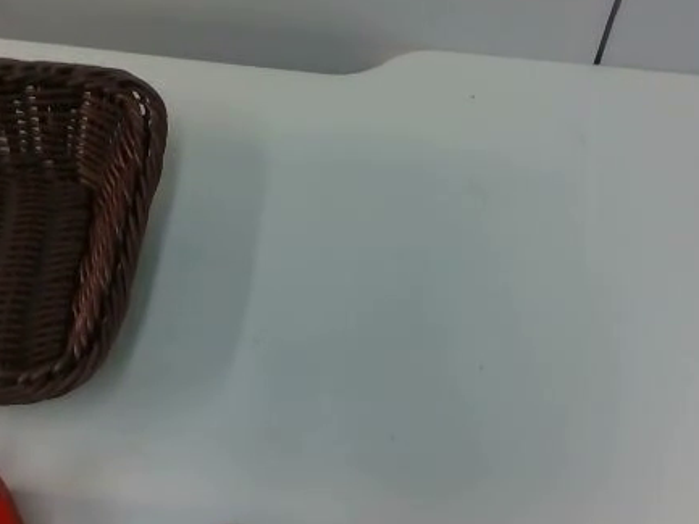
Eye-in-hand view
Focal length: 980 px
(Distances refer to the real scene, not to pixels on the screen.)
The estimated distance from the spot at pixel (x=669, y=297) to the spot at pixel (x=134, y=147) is 290 mm.
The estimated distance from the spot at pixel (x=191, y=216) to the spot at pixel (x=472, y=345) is 173 mm.
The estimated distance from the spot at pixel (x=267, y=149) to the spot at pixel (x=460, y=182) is 115 mm.
